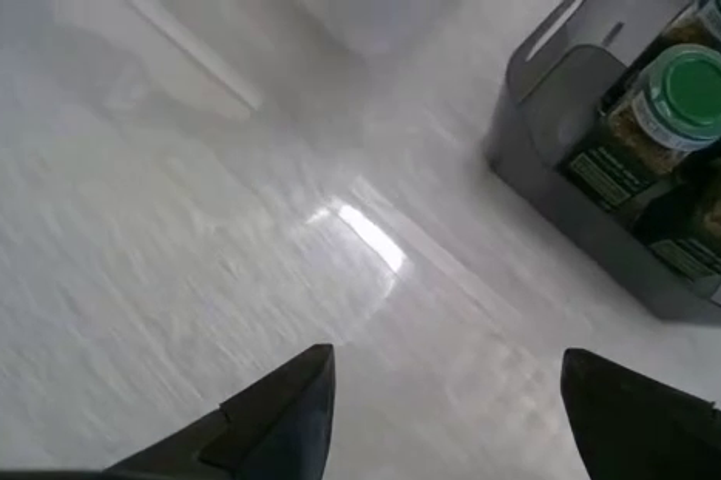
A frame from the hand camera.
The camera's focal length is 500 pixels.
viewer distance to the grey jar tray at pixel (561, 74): 33.3 cm
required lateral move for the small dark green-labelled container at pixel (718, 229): right
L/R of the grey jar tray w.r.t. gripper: right
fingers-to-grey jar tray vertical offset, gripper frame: up 6.8 cm
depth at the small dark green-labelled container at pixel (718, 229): 23.3 cm
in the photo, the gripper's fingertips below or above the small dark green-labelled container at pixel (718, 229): below
